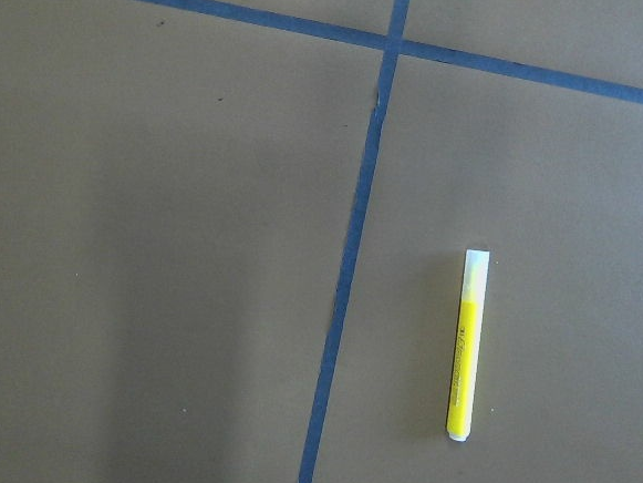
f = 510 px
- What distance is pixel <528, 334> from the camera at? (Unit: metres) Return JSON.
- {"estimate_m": 0.359}
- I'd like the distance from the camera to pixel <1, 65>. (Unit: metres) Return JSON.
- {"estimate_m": 0.354}
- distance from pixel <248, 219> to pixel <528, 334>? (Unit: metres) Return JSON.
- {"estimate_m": 0.213}
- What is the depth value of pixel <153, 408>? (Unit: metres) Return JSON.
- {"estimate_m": 0.361}
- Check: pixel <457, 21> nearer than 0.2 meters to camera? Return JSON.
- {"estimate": false}
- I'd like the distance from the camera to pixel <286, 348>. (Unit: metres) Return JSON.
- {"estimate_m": 0.360}
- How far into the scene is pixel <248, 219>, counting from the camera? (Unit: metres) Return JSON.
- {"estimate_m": 0.357}
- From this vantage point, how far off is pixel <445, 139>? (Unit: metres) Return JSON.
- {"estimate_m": 0.355}
